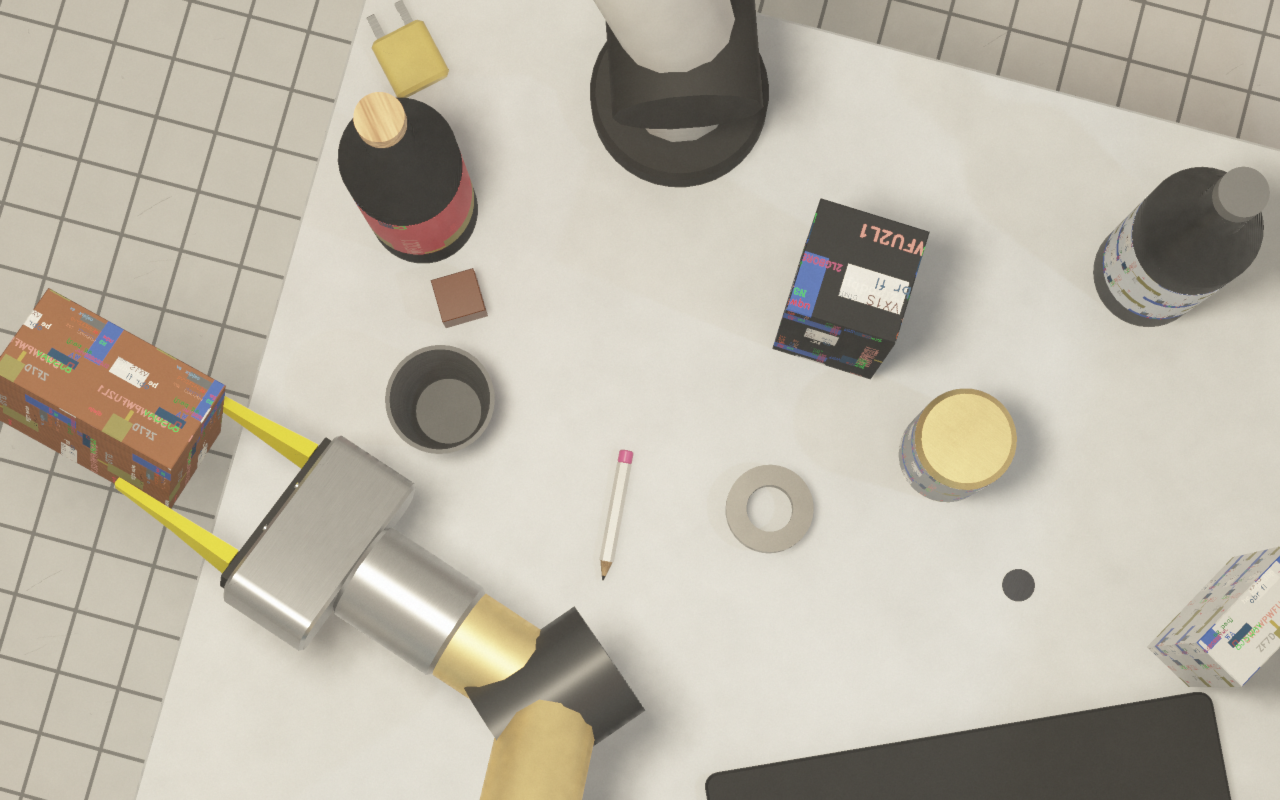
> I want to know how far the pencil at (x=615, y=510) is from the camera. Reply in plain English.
It's 1.81 metres away.
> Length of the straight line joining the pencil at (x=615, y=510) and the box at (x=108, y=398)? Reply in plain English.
Close to 0.38 metres.
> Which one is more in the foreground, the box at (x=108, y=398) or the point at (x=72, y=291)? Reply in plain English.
The box at (x=108, y=398), by the look of it.
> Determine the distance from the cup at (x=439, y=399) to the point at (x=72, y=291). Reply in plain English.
About 0.83 metres apart.
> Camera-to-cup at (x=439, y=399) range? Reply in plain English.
Around 1.82 metres.
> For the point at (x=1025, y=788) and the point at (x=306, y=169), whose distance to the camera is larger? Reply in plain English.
The point at (x=306, y=169), it's more distant.
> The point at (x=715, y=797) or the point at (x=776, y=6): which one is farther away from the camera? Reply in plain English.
That's the point at (x=776, y=6).
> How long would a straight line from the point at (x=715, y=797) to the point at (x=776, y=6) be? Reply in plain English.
The distance is about 1.02 metres.
